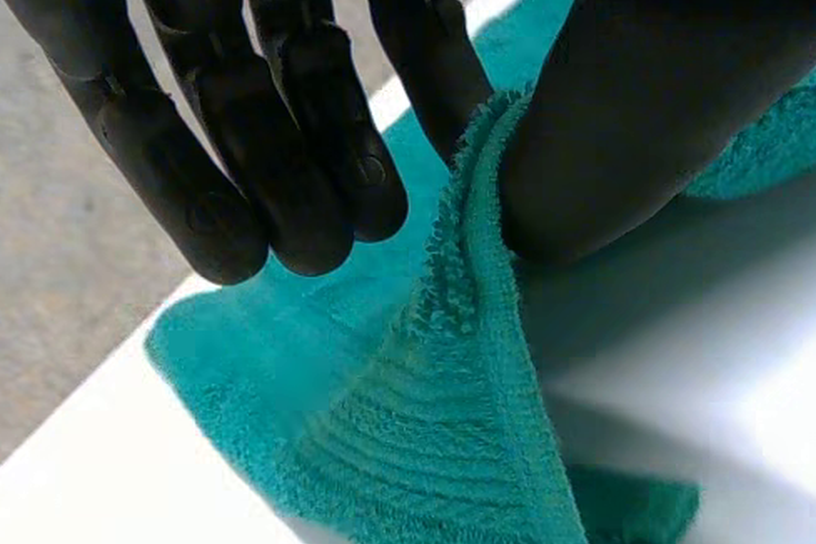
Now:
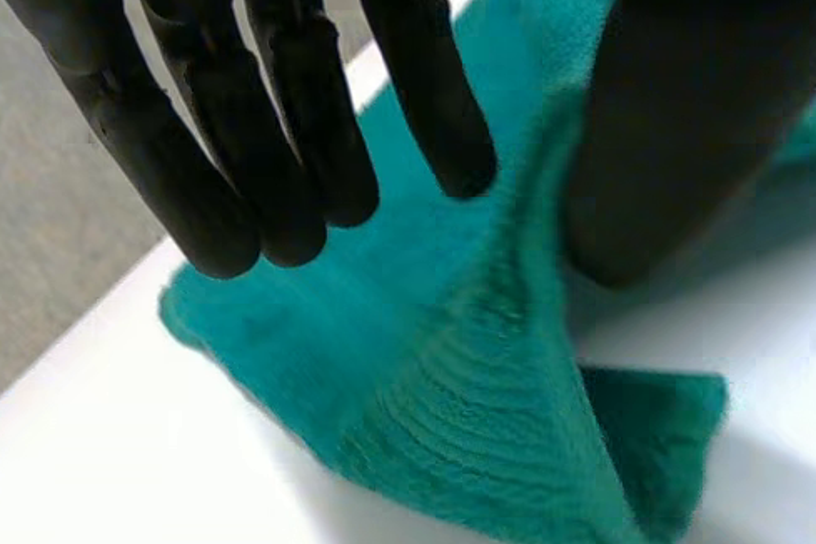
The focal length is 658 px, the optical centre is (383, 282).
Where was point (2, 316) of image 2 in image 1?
[0, 385]
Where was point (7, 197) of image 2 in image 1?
[6, 267]
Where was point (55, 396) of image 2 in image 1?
[51, 471]
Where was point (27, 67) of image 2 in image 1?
[27, 138]
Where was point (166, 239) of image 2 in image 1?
[165, 303]
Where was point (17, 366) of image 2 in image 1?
[15, 436]
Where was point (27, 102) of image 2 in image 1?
[26, 172]
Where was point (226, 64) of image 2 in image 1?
moved
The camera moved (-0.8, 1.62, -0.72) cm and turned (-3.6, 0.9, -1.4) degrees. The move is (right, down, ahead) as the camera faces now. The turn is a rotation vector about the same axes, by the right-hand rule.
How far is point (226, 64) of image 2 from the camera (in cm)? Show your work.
Same point in image 1: it moved, so can't triangulate
Depth by eye: about 12.3 cm
